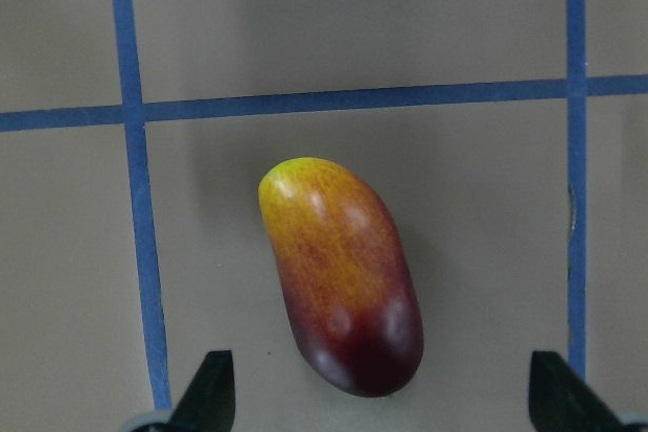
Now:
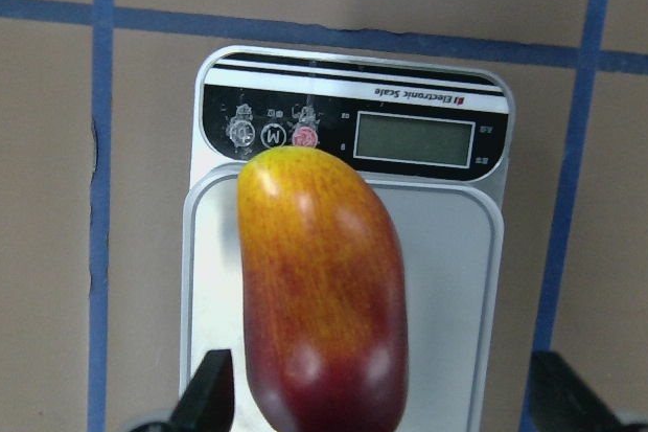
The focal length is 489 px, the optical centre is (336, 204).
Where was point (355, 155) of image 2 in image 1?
out of view
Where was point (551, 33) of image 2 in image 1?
out of view
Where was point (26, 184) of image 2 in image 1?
[508, 252]
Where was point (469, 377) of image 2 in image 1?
out of view
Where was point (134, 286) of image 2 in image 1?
[608, 331]
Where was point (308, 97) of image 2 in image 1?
out of view
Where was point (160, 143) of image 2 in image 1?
[630, 195]
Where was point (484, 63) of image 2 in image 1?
out of view
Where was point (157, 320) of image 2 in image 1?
[629, 360]
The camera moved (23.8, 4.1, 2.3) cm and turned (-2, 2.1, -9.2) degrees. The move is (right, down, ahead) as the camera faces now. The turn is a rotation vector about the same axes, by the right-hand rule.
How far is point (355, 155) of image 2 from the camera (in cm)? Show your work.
Match in image 1: out of view, so can't triangulate
Depth by eye ≈ 23.0 cm
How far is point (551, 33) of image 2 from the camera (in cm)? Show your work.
Match in image 1: out of view, so can't triangulate
Depth by eye ≈ 24.2 cm
